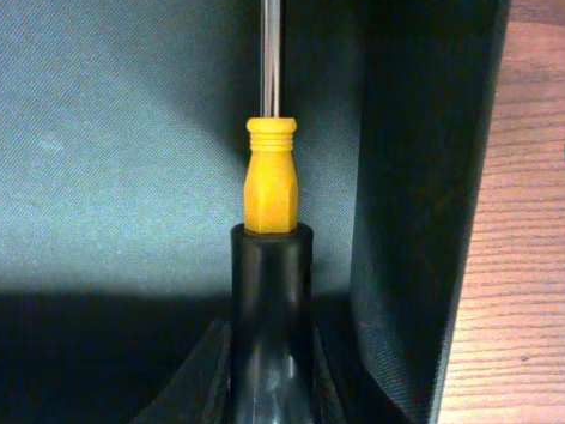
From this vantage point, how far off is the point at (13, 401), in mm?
Approx. 145 mm.
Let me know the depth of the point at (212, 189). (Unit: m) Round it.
Approx. 0.14 m.
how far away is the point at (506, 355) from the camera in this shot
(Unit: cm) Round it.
Approx. 18 cm.
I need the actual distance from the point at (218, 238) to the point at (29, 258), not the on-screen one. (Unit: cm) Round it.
Approx. 7 cm.
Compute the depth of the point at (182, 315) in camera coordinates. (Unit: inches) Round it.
Approx. 6 in.
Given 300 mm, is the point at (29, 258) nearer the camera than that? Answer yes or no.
Yes.
